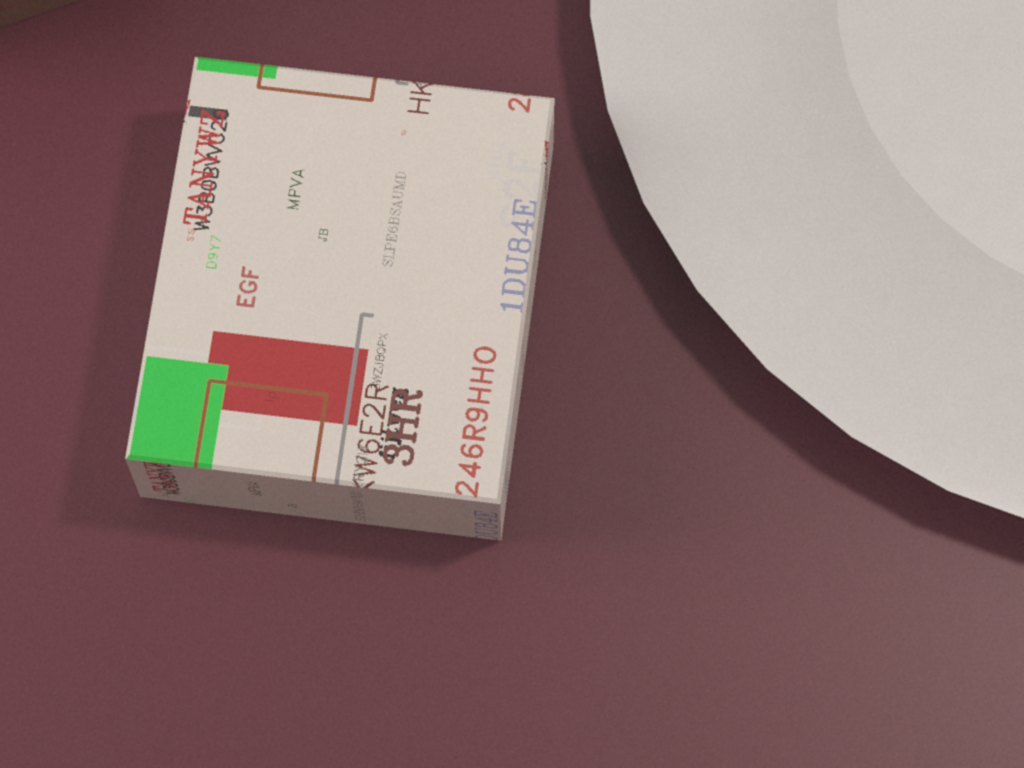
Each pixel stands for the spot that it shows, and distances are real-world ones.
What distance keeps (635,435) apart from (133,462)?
10.6 centimetres

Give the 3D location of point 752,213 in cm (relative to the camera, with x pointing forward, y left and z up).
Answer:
(66.2, -5.1, 3.6)

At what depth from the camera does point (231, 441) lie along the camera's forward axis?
24.78 inches

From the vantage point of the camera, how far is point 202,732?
639 mm

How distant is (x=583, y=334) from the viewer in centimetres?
66.7

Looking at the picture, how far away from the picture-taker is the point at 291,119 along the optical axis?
652 mm

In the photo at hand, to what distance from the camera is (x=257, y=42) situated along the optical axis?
27.10 inches

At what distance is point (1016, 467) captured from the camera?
64.2cm

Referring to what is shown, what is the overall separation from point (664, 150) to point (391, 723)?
0.134m

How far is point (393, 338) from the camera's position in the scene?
636mm

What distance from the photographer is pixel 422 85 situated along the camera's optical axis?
0.654m

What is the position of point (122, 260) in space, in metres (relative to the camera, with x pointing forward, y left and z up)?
(0.672, 0.083, 0.026)

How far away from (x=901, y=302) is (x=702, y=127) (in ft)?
0.186

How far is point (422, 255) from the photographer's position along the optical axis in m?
0.642

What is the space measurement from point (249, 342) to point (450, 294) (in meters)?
0.042

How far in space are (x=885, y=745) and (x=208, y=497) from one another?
0.148m

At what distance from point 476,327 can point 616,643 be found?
2.81 inches

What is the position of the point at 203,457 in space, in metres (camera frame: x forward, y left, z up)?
(0.628, 0.062, -0.015)
